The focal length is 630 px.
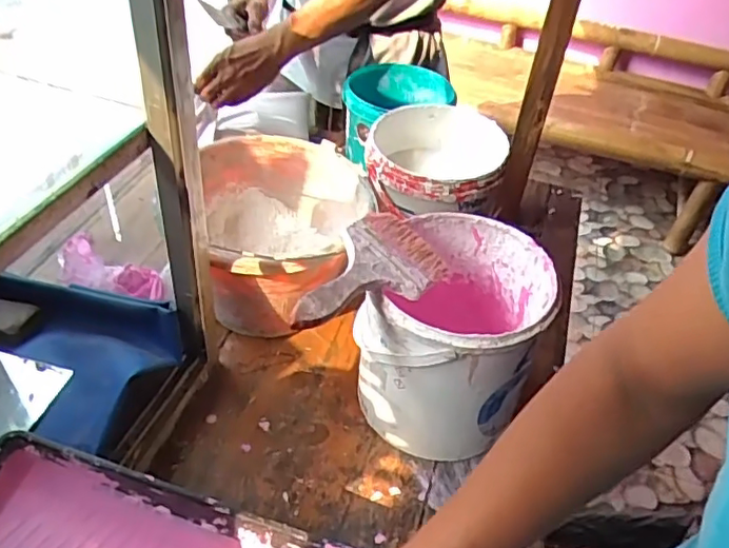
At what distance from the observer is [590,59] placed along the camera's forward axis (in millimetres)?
2393

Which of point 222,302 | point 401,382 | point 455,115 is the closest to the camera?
point 401,382

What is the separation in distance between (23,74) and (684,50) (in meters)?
2.443

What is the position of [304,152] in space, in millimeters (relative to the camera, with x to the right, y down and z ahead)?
(-75, -153, 788)

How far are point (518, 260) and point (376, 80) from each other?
1.418 ft

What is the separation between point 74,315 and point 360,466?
345mm

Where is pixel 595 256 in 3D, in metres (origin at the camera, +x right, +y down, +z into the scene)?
(0.776, -0.058, 2.106)

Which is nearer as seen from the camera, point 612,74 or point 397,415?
point 397,415

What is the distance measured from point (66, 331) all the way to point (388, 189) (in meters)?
0.384

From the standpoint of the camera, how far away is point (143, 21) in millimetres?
440

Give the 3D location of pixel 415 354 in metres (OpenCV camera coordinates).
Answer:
(0.046, 0.072, 0.561)

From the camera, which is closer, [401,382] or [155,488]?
[155,488]

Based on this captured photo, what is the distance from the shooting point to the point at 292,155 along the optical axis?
79.4 centimetres

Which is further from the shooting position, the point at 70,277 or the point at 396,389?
the point at 70,277

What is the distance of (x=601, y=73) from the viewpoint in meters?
2.376

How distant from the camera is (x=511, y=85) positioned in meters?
2.233

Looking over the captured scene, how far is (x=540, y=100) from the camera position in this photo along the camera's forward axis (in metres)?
0.824

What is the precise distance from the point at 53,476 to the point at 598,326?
168.3 cm

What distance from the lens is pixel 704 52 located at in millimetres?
2346

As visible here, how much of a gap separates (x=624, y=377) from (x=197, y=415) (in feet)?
1.536

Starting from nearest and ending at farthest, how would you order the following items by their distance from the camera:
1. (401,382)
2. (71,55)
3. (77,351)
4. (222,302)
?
1. (71,55)
2. (401,382)
3. (77,351)
4. (222,302)

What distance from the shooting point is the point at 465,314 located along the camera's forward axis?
69.2 cm

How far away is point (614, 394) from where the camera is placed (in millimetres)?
352
